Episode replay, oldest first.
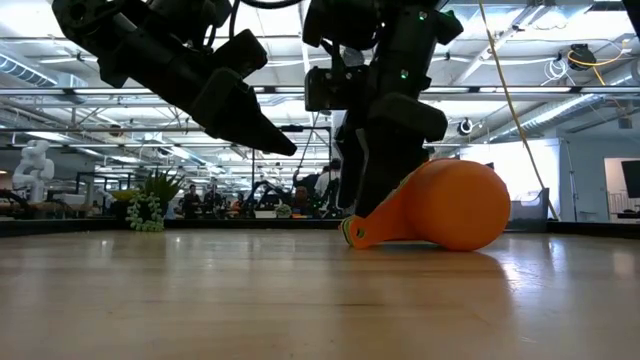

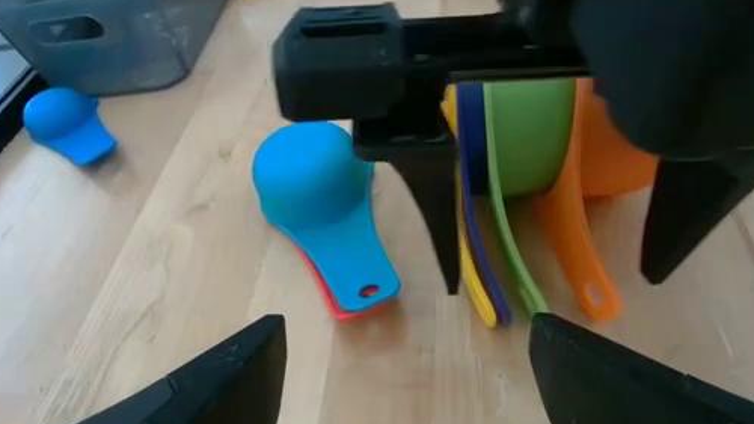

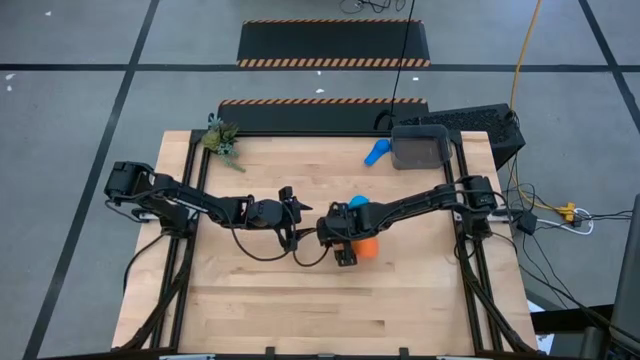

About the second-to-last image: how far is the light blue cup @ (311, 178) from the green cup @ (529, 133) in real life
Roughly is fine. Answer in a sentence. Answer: The direct distance between the green cup @ (529, 133) and the light blue cup @ (311, 178) works out to 4 in.
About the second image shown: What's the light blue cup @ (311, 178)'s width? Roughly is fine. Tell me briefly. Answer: The light blue cup @ (311, 178) is approximately 2 in in width.
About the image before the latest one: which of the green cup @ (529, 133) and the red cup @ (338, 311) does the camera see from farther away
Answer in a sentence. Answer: When the green cup @ (529, 133) and the red cup @ (338, 311) are compared by camera distance, the farther is the red cup.
